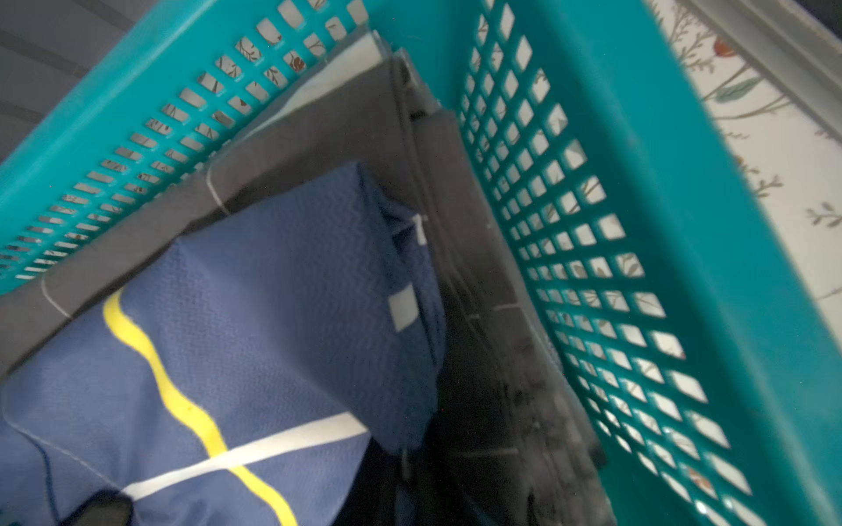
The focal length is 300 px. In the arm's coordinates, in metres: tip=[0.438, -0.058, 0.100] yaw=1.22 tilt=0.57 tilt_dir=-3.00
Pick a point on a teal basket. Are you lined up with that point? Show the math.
Teal basket: pixel (688, 333)
Where the gripper would land: (414, 428)
Gap right in the image ≈ 0.070 m
Gap up in the image ≈ 0.034 m
Image right, in the arm's axes = (cos(yaw), sin(yaw)) = (cos(1.22), sin(1.22)) = (0.344, 0.939)
Image up, in the arm's axes = (-sin(yaw), cos(yaw)) = (-0.939, 0.344)
Move = gap right * image right + gap up * image up = 0.070 * (0.344, 0.939) + 0.034 * (-0.939, 0.344) = (-0.008, 0.077) m
Goal = tip + move = (0.438, -0.058) + (-0.008, 0.077) = (0.430, 0.019) m
Length of the move = sqrt((-0.008)^2 + 0.077^2) = 0.077 m
Lined up (within 0.02 m)? 0.077 >= 0.02, so no
